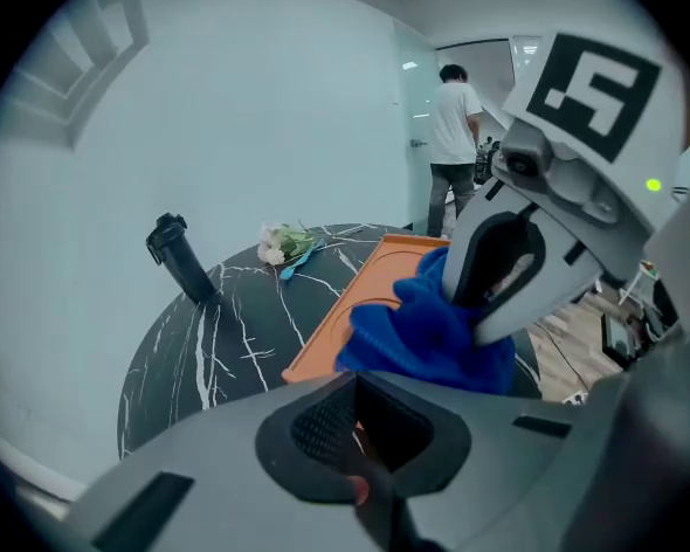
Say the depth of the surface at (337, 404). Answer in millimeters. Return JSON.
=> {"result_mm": 79}
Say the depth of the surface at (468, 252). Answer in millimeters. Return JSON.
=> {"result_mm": 111}
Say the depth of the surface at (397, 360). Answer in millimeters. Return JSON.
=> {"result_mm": 95}
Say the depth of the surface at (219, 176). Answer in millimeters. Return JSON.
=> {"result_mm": 795}
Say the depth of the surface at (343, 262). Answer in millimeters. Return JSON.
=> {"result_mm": 391}
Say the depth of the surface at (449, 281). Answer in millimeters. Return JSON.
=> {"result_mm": 122}
